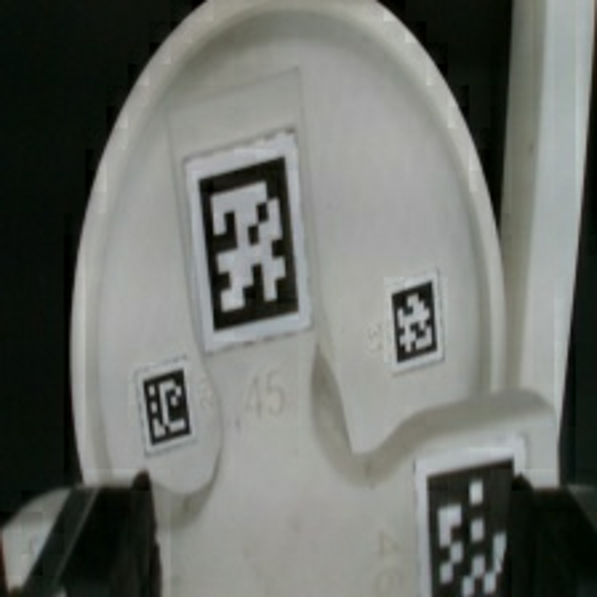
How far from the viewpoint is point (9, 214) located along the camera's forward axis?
207 millimetres

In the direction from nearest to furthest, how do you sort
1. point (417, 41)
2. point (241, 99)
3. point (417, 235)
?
point (241, 99) → point (417, 41) → point (417, 235)

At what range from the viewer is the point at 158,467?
8.52 inches

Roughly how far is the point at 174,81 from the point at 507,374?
171 mm

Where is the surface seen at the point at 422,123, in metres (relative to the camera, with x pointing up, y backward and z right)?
(0.045, -0.197, 0.056)

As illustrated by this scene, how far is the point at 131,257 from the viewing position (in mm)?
206

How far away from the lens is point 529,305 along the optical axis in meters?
0.182

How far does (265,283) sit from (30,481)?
19.1 cm

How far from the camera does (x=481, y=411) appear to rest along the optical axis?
9.9 centimetres

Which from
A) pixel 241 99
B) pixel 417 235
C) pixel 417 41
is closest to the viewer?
pixel 241 99

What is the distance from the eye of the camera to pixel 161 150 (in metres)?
0.201

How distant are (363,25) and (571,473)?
165 millimetres

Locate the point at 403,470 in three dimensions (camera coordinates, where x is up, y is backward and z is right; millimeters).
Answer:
(-23, -97, 23)

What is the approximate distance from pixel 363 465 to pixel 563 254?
0.127 m

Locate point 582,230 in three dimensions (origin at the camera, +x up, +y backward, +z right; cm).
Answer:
(1.7, -20.4, 13.5)

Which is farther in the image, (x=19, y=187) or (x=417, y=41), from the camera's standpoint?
(x=19, y=187)

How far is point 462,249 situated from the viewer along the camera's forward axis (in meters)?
0.203

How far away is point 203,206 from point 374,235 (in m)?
0.125

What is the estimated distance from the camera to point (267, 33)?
0.195 meters

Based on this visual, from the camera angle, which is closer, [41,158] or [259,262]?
[259,262]

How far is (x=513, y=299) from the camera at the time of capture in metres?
0.191

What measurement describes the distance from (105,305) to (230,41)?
0.094m

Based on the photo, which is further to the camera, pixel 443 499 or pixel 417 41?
pixel 417 41
